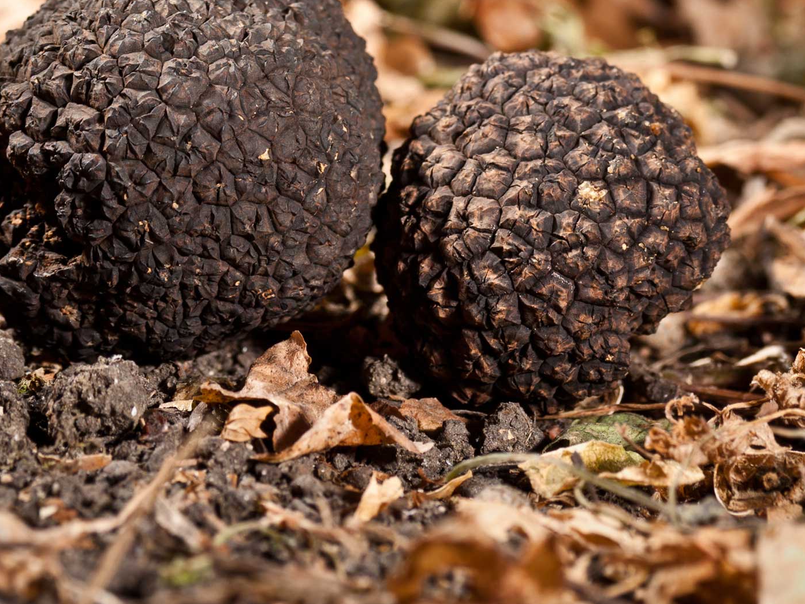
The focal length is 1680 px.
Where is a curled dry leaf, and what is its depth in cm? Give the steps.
Location: (306, 406)
Edges: (206, 383), (425, 450)
Size in pixels = √((425 − 206)² + (450 − 383)²) = 229 px
True size ≈ 2.6 cm
Distance from the camera = focal length × true size / size in pixels = 1680 × 2.6 / 229 = 19.1 cm
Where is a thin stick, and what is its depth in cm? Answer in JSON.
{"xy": [128, 531], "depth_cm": 16.6}
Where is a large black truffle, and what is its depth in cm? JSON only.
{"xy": [170, 156], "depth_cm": 18.8}
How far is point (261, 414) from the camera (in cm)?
19.1
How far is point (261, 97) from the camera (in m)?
0.19
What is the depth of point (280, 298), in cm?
19.7
